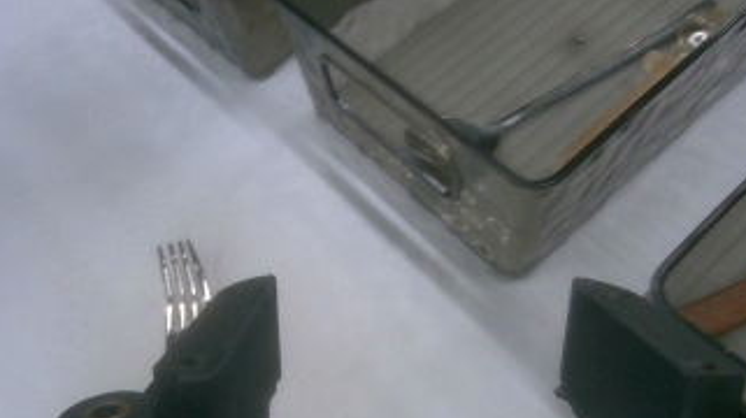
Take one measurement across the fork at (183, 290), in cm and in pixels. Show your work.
Actual size ≈ 2.1 cm
Opposite edges: (166, 292), (208, 288)
Size in the image = sqrt((208 - 166)^2 + (292 - 288)^2) = 42 px
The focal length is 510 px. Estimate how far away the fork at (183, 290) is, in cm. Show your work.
Distance from the camera = focal length * actual size / size in the image = 510 * 2.1 / 42 = 25.5 cm
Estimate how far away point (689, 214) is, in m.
0.225
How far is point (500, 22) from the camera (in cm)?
28.5
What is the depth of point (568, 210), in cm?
19.1
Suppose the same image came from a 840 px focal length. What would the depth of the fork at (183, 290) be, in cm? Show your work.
Distance from the camera = focal length * actual size / size in the image = 840 * 2.1 / 42 = 42.0 cm
